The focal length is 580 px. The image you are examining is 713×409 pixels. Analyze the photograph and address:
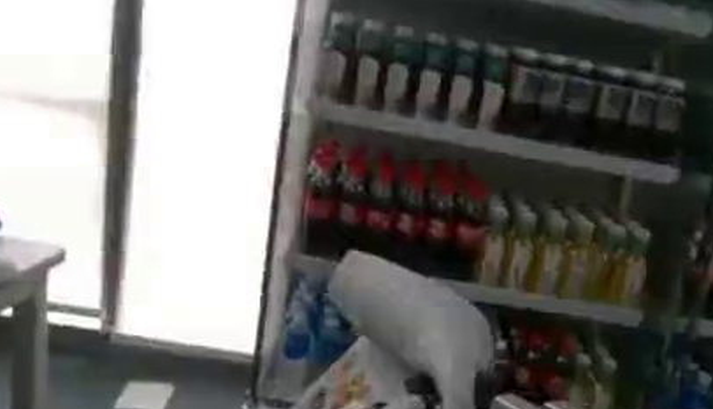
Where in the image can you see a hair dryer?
(413, 336)

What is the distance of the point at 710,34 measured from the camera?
1.305 m

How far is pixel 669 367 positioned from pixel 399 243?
0.717m

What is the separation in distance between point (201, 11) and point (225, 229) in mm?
703

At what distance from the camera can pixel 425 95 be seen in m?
1.354

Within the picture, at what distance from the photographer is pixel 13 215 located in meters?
2.122

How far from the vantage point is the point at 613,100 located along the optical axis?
1.333 meters

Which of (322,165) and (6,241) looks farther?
(322,165)

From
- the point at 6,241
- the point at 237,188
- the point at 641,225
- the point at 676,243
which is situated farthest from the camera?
the point at 237,188

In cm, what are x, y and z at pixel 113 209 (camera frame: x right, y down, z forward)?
(-80.6, 2.2, 202.9)

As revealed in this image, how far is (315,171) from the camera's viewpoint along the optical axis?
1.408 meters

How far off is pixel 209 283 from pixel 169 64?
29.23 inches

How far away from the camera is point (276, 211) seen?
128.9cm

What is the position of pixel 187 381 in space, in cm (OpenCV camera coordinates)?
(-59.3, 62.8, 207.2)

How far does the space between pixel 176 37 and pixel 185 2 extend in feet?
0.365

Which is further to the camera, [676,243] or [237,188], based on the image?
[237,188]

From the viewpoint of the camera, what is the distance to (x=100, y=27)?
6.482ft

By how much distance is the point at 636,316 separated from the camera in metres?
1.357
